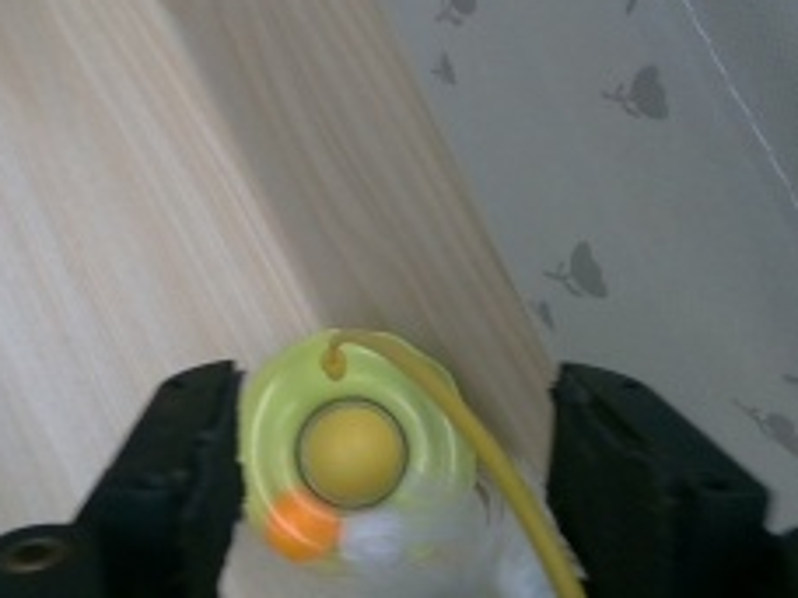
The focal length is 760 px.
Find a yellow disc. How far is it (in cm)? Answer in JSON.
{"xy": [351, 449], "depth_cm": 25.2}
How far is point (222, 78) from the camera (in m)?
0.324
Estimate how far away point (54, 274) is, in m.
0.318
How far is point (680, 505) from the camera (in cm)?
7.3
